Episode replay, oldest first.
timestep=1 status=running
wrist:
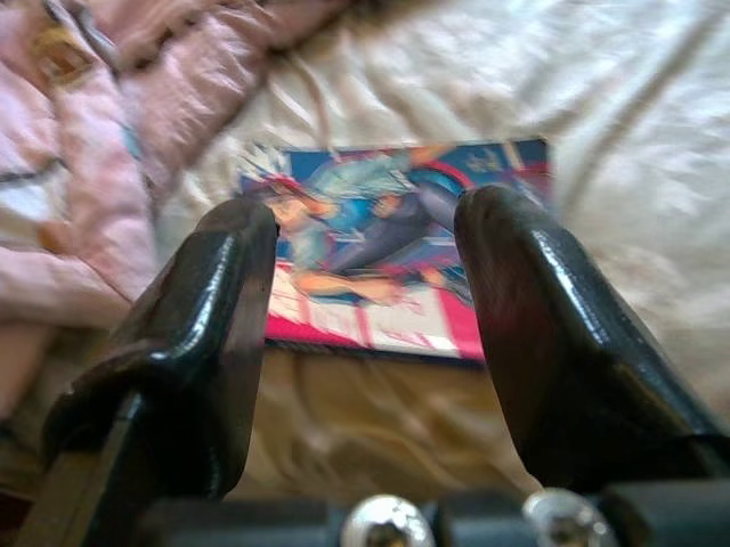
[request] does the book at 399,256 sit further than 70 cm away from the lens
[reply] no
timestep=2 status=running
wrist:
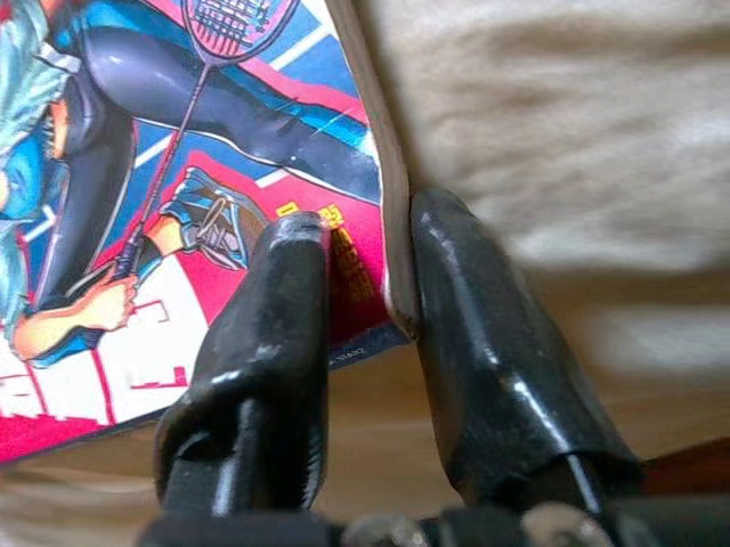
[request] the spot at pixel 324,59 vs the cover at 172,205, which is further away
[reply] cover at 172,205
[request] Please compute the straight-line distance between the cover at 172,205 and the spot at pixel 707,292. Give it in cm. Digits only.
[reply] 13.0
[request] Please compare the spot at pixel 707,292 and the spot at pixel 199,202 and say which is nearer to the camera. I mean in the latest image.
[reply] spot at pixel 707,292
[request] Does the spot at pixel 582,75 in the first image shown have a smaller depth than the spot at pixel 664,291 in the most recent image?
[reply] no
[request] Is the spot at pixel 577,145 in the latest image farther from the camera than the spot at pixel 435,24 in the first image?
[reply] no
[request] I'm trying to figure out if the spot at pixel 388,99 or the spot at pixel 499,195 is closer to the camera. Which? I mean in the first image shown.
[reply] spot at pixel 499,195
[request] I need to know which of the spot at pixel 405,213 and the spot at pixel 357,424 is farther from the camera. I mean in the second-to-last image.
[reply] spot at pixel 405,213
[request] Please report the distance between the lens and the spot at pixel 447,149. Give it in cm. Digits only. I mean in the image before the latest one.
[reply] 32.0
